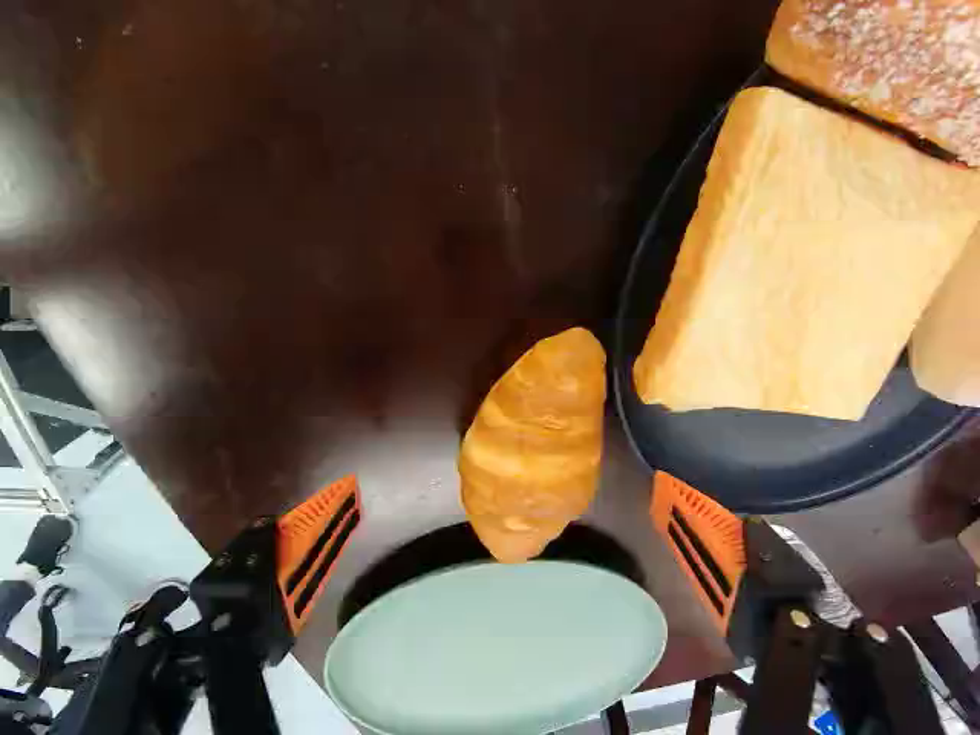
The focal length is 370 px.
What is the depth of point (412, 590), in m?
0.229
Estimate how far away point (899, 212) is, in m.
0.124
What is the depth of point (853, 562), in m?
0.296
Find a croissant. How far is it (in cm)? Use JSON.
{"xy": [538, 444], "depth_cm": 15.8}
